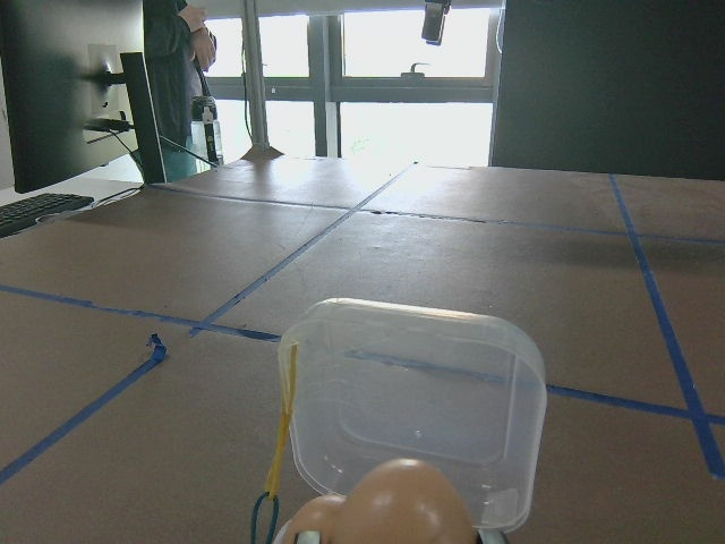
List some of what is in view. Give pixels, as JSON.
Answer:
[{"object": "dark panel", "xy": [612, 85]}]

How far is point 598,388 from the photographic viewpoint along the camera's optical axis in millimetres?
393

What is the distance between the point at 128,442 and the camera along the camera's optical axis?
0.341 meters

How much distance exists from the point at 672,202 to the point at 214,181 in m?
0.824

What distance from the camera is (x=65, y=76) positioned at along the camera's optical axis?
0.868m

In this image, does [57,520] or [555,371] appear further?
[555,371]

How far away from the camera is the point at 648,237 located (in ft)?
2.335

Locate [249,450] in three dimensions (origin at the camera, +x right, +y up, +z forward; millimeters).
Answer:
(-72, -111, 334)

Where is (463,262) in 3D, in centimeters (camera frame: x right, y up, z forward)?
(12.1, 1.5, 63.1)

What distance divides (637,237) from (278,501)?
61.9cm

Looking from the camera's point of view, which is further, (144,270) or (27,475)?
(144,270)

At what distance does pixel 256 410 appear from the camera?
14.58 inches

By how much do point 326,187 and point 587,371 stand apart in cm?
67.2

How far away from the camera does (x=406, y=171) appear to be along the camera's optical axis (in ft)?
3.637

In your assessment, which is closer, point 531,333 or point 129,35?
point 531,333

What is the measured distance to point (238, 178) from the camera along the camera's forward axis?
1.069m

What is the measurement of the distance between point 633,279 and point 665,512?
349mm

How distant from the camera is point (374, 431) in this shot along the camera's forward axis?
244 mm
